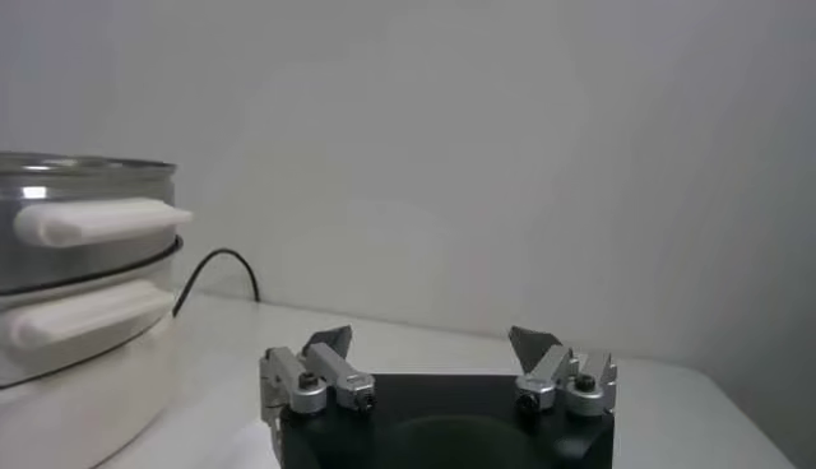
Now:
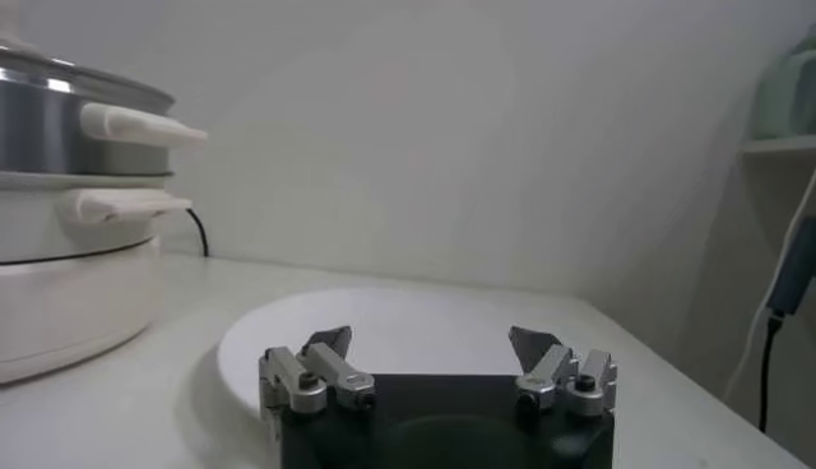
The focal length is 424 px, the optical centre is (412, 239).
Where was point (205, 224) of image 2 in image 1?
[254, 267]
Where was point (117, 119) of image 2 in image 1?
[53, 227]
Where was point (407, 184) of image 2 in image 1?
[466, 223]
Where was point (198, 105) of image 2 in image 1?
[243, 143]
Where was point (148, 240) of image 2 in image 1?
[144, 331]
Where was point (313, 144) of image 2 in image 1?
[359, 181]
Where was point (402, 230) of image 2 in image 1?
[462, 275]
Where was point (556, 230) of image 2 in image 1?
[659, 277]
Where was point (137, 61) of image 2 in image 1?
[186, 103]
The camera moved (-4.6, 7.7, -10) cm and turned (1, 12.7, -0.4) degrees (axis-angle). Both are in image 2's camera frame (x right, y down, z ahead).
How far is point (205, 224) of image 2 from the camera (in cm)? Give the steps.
In image 1: (254, 267)
Lens distortion: small
Corrected for the turn = (254, 267) rotated by (-1, -12.7, 0.4) degrees = (135, 277)
Disparity in x = 135 - 205 = -70 px
Pixels from centre = 135 - 412 = -277 px
Depth = (focal length * move right - pixels from centre * move ahead) / disparity = (424 * (-4.6) - (-277) * (-10)) / (-70) = (-1950.4 - 2770) / (-70) = -4720.4 / (-70) = 67.4 cm
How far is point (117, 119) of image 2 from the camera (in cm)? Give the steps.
In image 1: (53, 227)
Lens distortion: small
Corrected for the turn = (53, 227) rotated by (-1, -12.7, 0.4) degrees = (-149, 229)
Disparity in x = -149 - 117 = -266 px
Pixels from centre = -149 - 412 = -561 px
Depth = (focal length * move right - pixels from centre * move ahead) / disparity = (424 * (-4.6) - (-561) * (-10)) / (-266) = (-1950.4 - 5610) / (-266) = -7560.4 / (-266) = 28.4 cm
